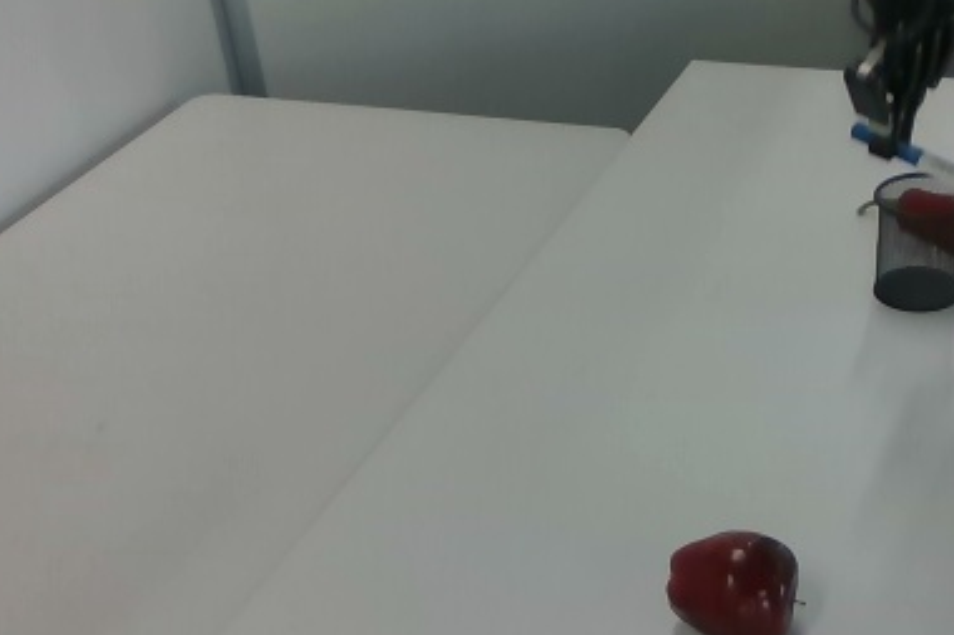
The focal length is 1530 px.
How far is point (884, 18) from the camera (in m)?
1.098
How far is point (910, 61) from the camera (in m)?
1.125
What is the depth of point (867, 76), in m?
1.105
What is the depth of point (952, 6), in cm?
108.7
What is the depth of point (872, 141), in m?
1.186
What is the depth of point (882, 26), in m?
1.103
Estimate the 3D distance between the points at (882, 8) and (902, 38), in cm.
2.7
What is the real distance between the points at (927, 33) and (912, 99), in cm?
5.7
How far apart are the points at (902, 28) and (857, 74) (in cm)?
4.5
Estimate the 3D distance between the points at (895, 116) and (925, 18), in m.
0.089
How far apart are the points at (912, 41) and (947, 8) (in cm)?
4.0
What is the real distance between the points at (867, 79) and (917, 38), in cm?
5.7
